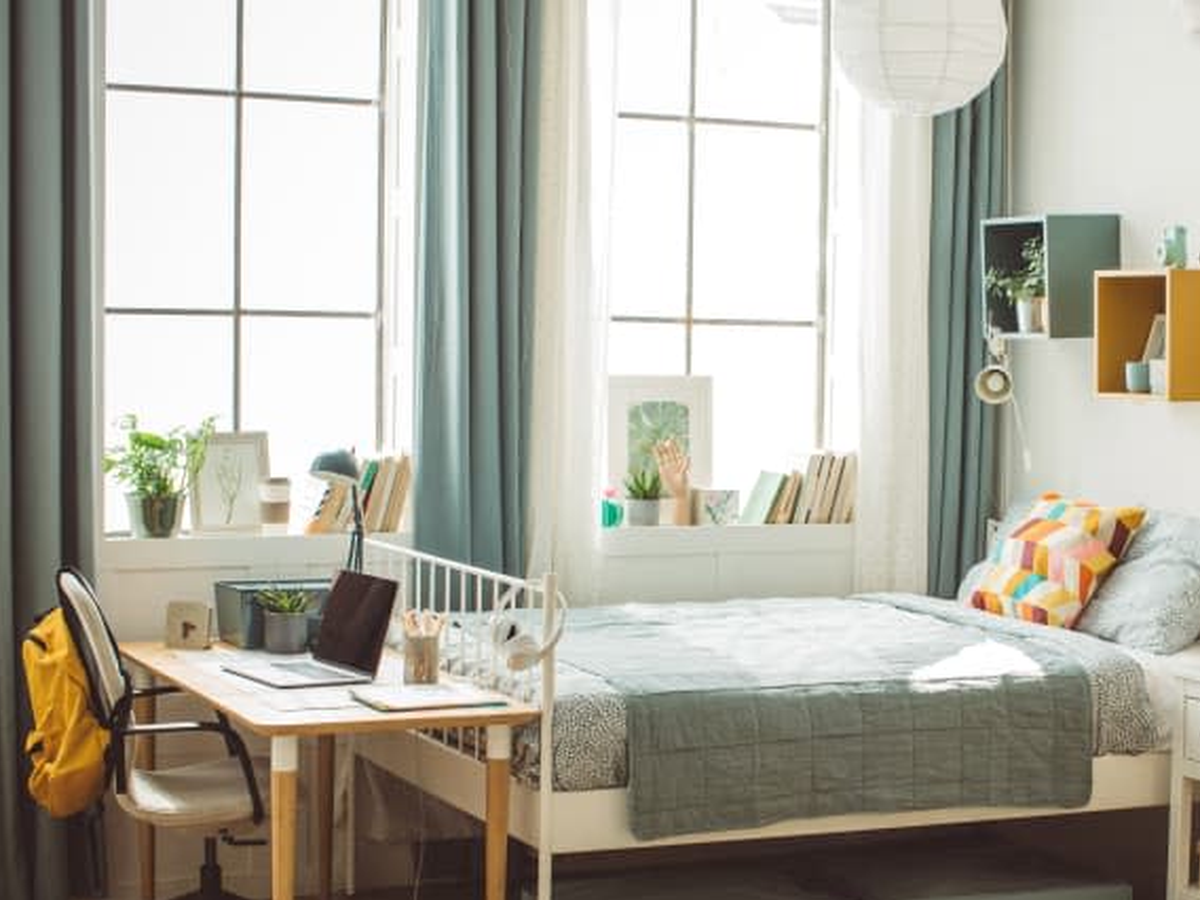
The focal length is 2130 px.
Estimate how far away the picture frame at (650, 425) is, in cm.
571.1
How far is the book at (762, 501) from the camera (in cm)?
585.9
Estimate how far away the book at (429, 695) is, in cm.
419.5
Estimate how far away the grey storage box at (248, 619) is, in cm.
489.8
